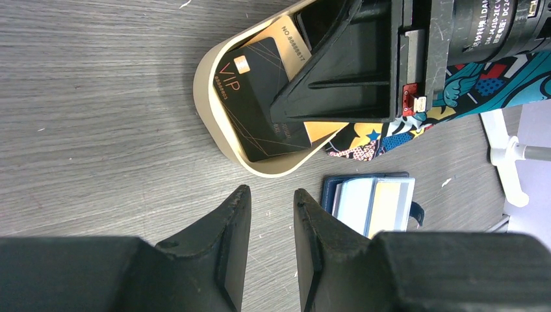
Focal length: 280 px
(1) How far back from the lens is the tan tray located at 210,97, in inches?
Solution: about 6.9 inches
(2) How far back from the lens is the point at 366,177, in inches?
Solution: about 12.6 inches
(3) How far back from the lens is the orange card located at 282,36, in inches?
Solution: about 7.5 inches
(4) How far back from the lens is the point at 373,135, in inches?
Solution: about 10.4 inches
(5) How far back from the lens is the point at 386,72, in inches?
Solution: about 6.4 inches
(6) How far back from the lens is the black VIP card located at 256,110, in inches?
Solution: about 8.2 inches
